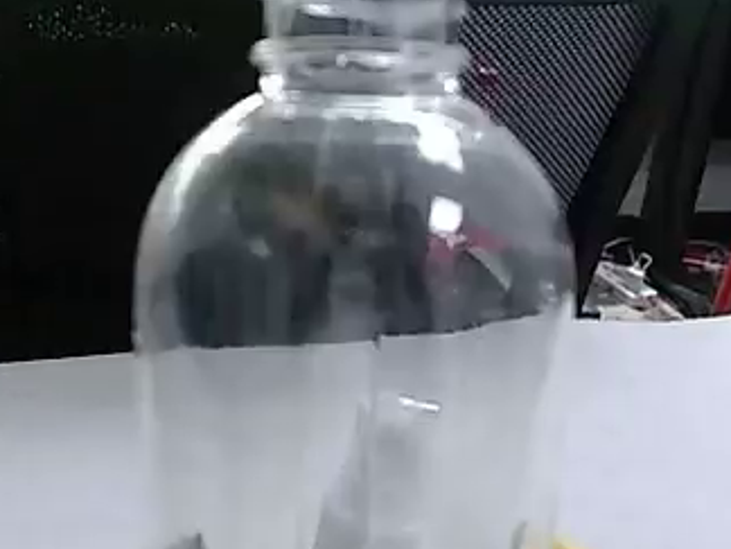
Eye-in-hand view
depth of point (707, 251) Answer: 231.6 centimetres.
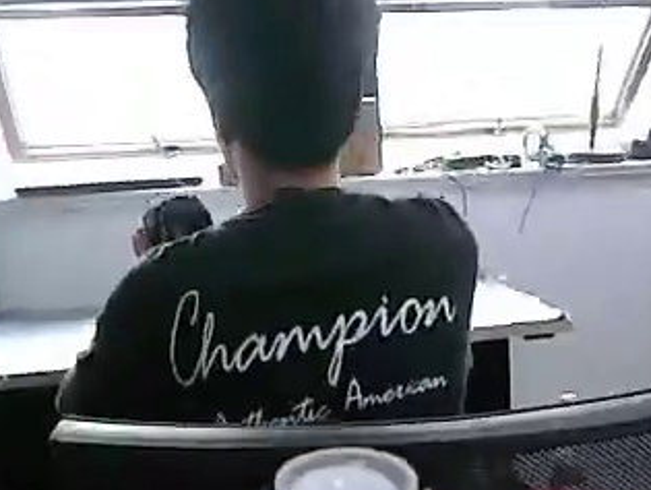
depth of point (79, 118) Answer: 219.1 centimetres.
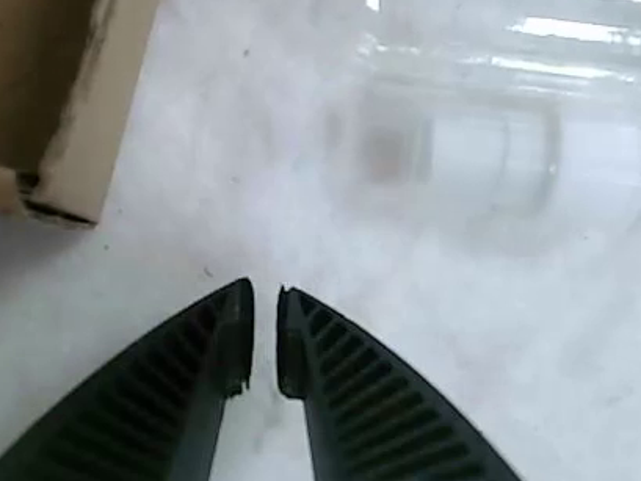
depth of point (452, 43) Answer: 14.9 centimetres.
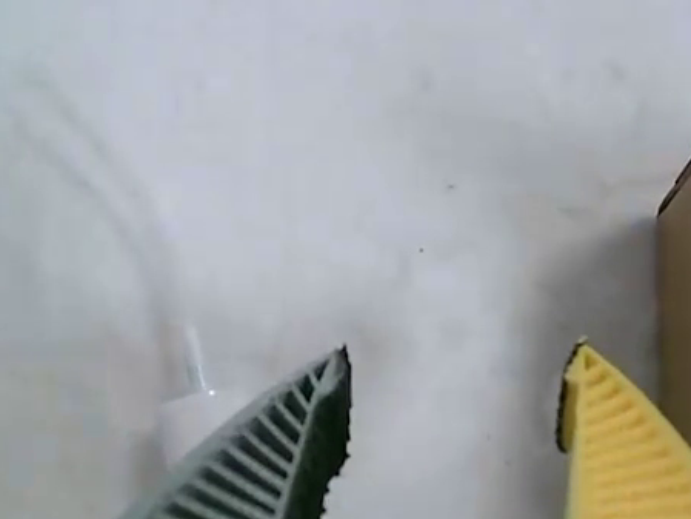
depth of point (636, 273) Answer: 18.3 centimetres.
